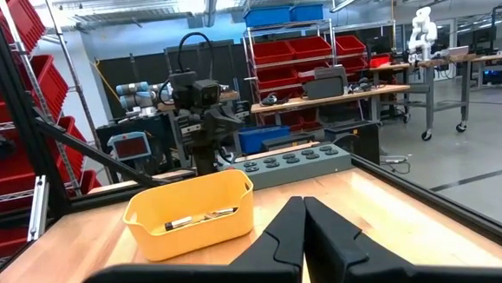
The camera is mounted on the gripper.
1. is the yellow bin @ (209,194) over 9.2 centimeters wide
yes
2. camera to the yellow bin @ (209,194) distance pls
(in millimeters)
It's 551 millimeters away.
